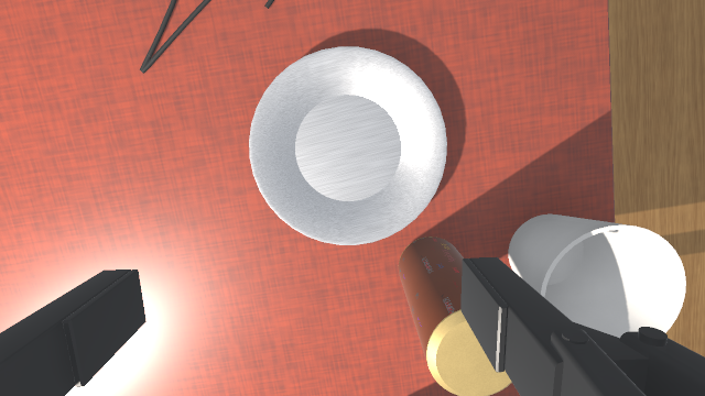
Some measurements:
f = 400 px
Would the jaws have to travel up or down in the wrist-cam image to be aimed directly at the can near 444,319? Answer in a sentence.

That's a move down.

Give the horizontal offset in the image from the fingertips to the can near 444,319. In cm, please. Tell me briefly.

Estimate: 6.5 cm to the right.

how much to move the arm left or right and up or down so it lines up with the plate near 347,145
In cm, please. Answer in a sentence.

Move 1.5 cm to the right and 3.0 cm up.

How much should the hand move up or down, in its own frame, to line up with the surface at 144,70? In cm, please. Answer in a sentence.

Shift 8.7 cm up to line up.

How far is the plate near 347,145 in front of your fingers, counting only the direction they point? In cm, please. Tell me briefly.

Estimated 19.6 cm.

